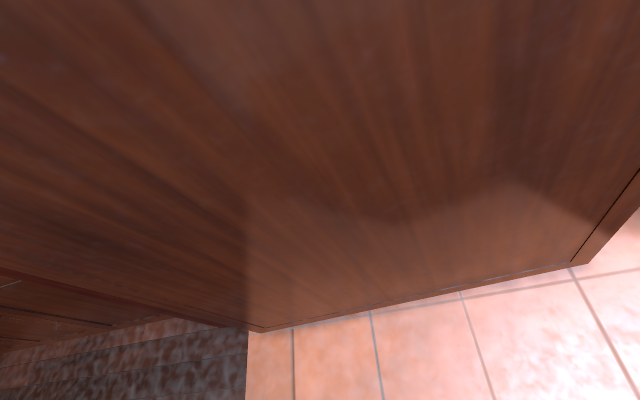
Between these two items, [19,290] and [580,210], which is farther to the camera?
[19,290]

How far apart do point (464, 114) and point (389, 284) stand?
23.22 inches

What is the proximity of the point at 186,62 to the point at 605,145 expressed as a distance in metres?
0.540

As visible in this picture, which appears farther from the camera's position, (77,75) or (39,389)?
(39,389)

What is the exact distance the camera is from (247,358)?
3.751 feet

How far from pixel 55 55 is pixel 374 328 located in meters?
1.021

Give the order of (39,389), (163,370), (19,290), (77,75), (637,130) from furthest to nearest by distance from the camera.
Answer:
(39,389) > (163,370) > (19,290) > (637,130) > (77,75)

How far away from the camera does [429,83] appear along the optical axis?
0.310 meters

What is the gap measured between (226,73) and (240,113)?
4.6 cm

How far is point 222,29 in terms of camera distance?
247 mm

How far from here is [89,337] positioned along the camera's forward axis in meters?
1.533

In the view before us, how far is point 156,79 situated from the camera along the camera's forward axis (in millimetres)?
276

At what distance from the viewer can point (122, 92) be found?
0.283 metres

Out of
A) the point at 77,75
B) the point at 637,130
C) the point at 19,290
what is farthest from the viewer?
the point at 19,290

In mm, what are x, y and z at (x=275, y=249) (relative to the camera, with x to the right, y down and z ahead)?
(-85, 95, 587)

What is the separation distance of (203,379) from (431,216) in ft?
3.666

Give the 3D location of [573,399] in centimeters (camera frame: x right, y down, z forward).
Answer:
(62.3, 49.1, 75.2)

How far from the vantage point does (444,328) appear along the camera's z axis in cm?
93.5

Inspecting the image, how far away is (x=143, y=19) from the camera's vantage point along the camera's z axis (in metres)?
0.235

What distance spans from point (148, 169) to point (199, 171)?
0.191 feet

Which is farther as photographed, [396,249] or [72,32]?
[396,249]

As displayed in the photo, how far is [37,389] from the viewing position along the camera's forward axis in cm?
150.2

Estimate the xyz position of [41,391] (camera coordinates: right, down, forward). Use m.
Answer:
(-1.352, 0.930, 1.484)
